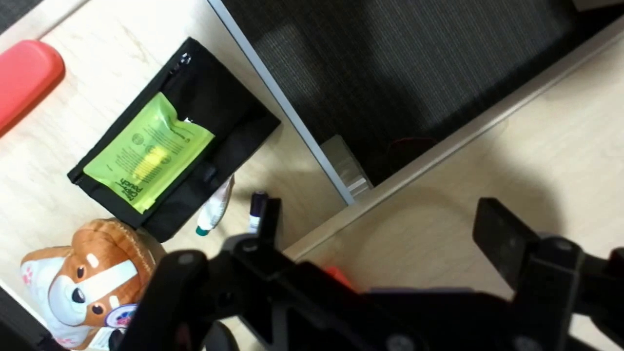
I'd like the distance from the camera to the surface at (174, 30).
30.3 cm.
How far does the camera sit from the surface at (315, 164)?
34.3 cm.
Give me the depth of the surface at (409, 63).
106.1 cm.
For this image, determine the depth of the surface at (222, 85).
30.5 cm.
